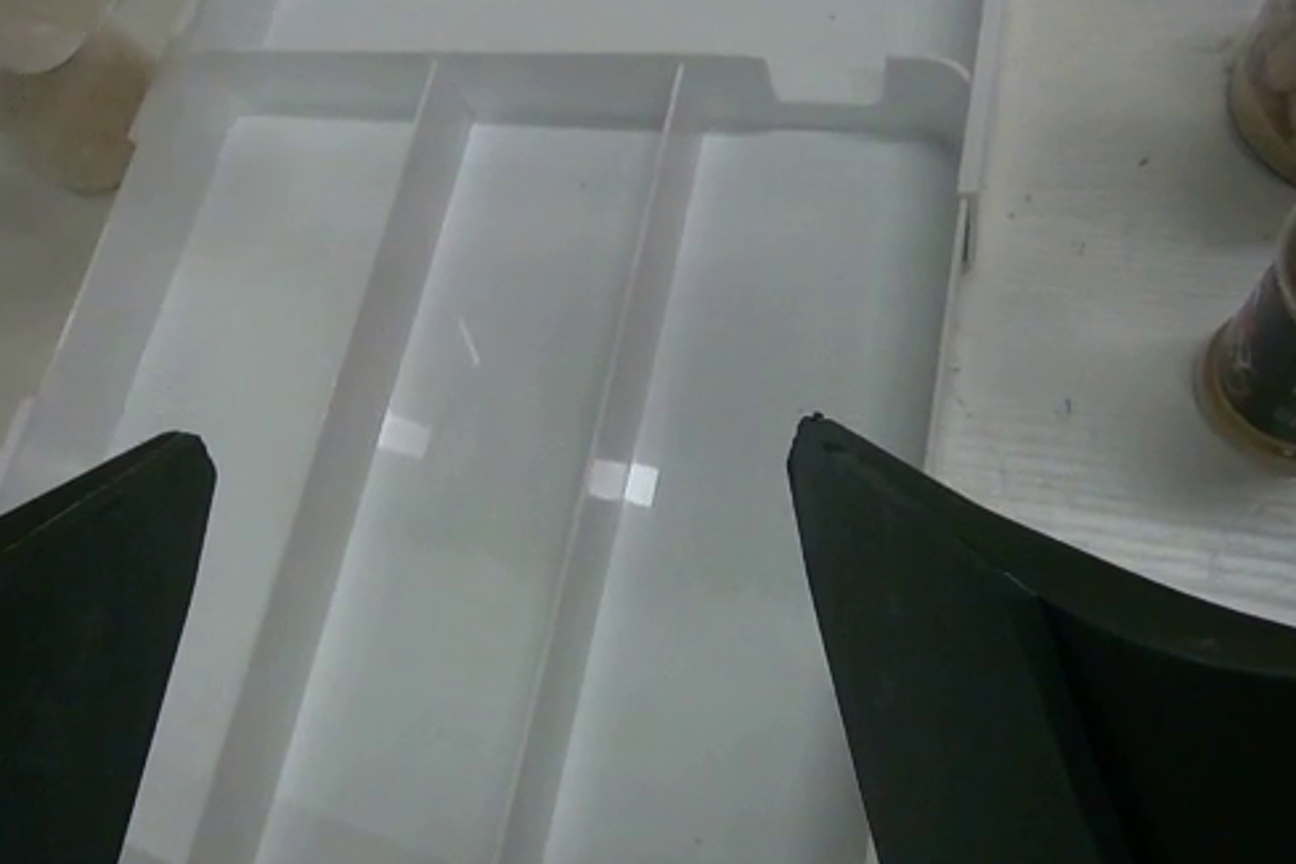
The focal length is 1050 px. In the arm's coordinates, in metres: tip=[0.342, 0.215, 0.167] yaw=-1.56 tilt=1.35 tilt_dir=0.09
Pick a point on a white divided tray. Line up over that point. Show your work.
White divided tray: pixel (494, 322)
Spot straight below the gripper: (706, 621)
Gap right in the picture ≈ -0.057 m
Gap up in the picture ≈ 0.094 m
Picture right, in the arm's axes = (cos(yaw), sin(yaw)) = (cos(-1.56), sin(-1.56)) = (0.011, -1.000)
Picture up, in the arm's axes = (-sin(yaw), cos(yaw)) = (1.000, 0.011)
Move = gap right × picture right + gap up × picture up = -0.057 × (0.011, -1.000) + 0.094 × (1.000, 0.011) = (0.093, 0.058) m
Goal = tip + move = (0.342, 0.215) + (0.093, 0.058) = (0.435, 0.273) m
Distance to move = √(0.093² + 0.058²) = 0.110 m
Lined up before the move (within 0.02 m)? 0.110 ≥ 0.02, so no
